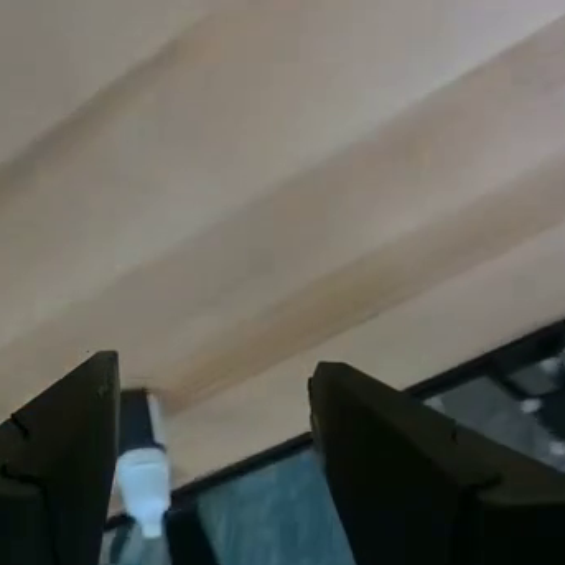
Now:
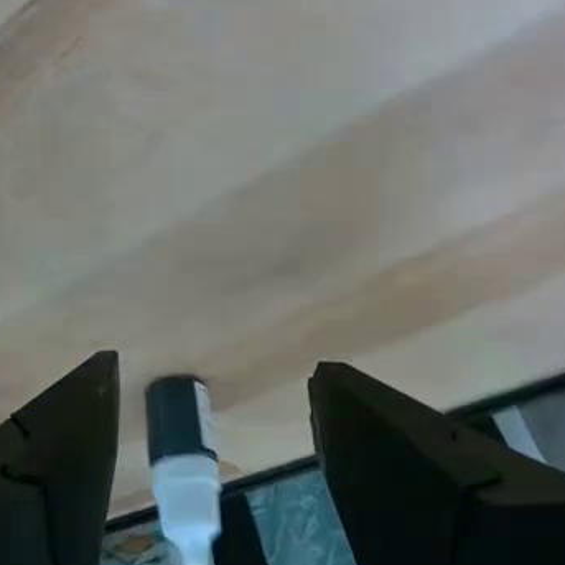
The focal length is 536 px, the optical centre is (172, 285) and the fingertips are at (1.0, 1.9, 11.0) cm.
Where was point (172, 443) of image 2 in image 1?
[131, 439]
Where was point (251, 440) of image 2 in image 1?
[197, 444]
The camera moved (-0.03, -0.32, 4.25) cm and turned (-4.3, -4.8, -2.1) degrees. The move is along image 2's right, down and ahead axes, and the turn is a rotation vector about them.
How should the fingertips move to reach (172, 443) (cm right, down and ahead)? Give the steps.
Same point in image 1: (131, 439)
Lens distortion: small
With the camera's turn undone = (131, 439) rotated by (4.3, 4.8, 2.1) degrees = (172, 395)
Disparity in y = 395 - 443 = -48 px
Pixels from centre = 395 - 285 = 110 px
Depth = (focal length * move down - pixels from centre * move ahead) / disparity = (536 * (-0.32) - 110 * 4.25) / (-48) = (-171.52 - 467.5) / (-48) = -639.02 / (-48) = 13.3 cm
Right of the camera = (x - centre x) * depth / focal length = (172 - 172) * 13.3 / 536 = 0.0 cm
Down from the camera = (y - centre y) * depth / focal length = (443 - 285) * 13.3 / 536 = 3.9 cm
From the fingertips = (right, down, depth) - fingertips = (0.0, 3.9, 13.3) - (1.0, 1.9, 11.0) = (-1.0, 2.0, 2.3) cm
Is that point where the fingertips would close? no
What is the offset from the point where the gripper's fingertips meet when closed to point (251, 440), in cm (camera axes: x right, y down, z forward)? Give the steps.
Same point in image 1: (197, 444)
Lens distortion: small
With the camera's turn undone = (197, 444) rotated by (4.3, 4.8, 2.1) degrees = (236, 404)
Disparity in y = 404 - 440 = -36 px
Pixels from centre = 404 - 285 = 119 px
Depth = (focal length * move down - pixels from centre * move ahead) / disparity = (536 * (-0.32) - 119 * 4.25) / (-36) = (-171.52 - 505.75) / (-36) = -677.27 / (-36) = 18.8 cm
Right of the camera = (x - centre x) * depth / focal length = (251 - 172) * 18.8 / 536 = 2.8 cm
Down from the camera = (y - centre y) * depth / focal length = (440 - 285) * 18.8 / 536 = 5.4 cm
From the fingertips = (right, down, depth) - fingertips = (2.8, 5.4, 18.8) - (1.0, 1.9, 11.0) = (1.8, 3.5, 7.8) cm
Is that point where the fingertips would close? no
